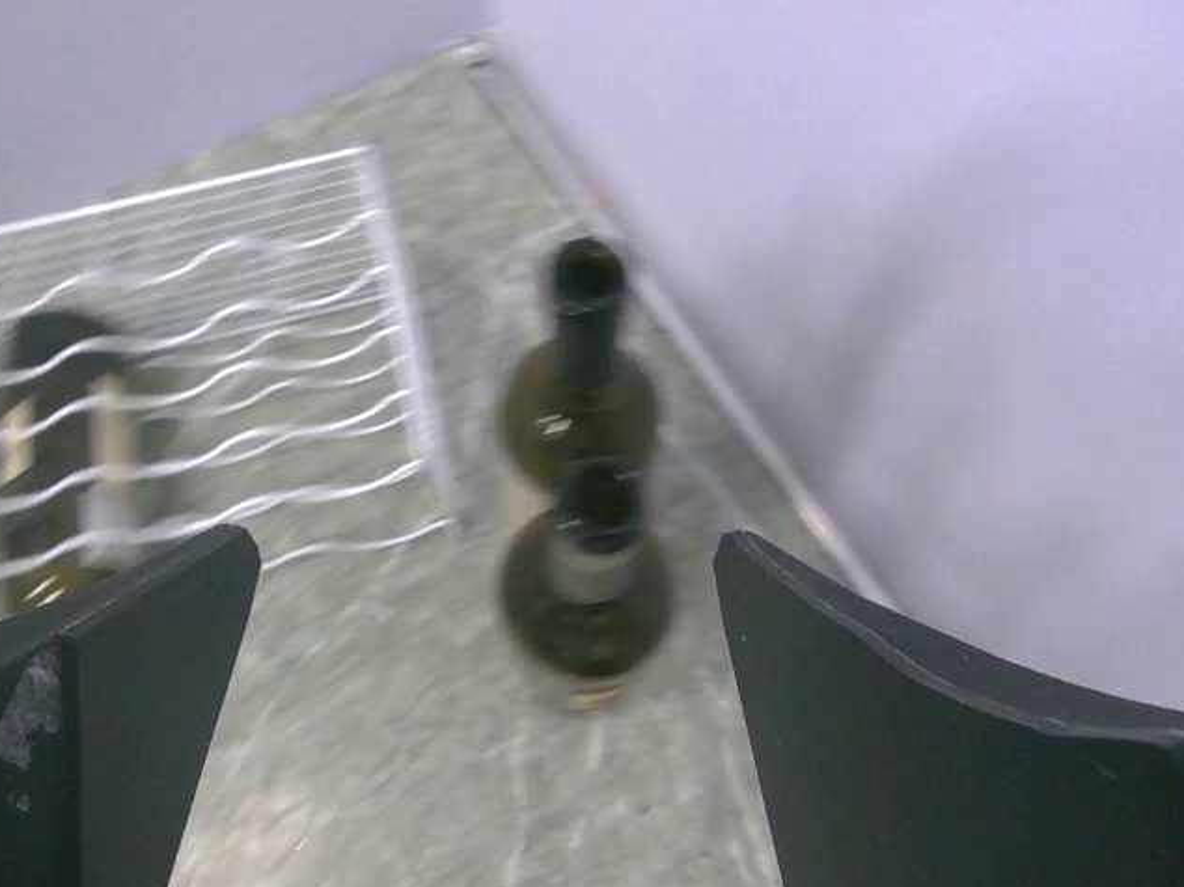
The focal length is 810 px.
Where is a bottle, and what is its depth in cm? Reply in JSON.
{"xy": [584, 576], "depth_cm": 25.2}
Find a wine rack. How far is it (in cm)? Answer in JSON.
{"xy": [245, 274], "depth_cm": 61.2}
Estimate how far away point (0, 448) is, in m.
0.479
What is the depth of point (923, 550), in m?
0.490
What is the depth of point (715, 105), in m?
0.460
